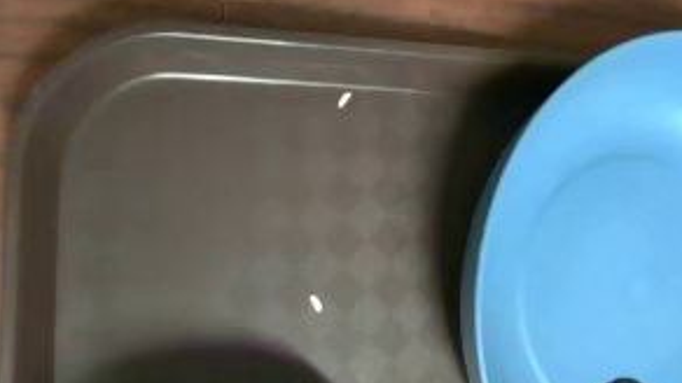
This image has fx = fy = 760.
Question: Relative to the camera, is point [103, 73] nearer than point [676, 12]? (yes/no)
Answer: yes

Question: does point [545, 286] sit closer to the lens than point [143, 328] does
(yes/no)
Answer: no

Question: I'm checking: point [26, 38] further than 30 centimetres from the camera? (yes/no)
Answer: no

